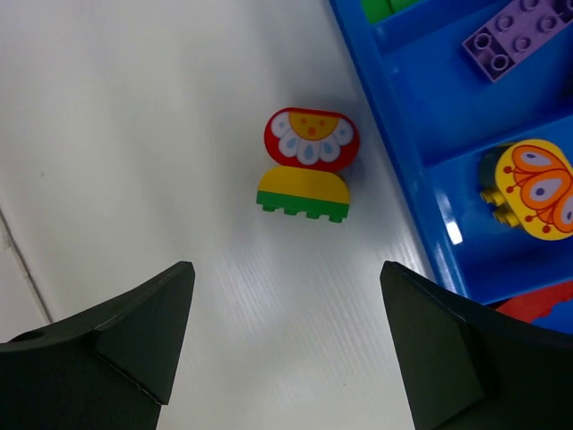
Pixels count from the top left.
Someone directly in front of the camera, looking back at it, wants to face the blue tray located at x=440, y=114. Should they turn left or right? Left
If I poke the blue tray located at x=440, y=114 on its left side, will it slide toward the centre of the photo? No
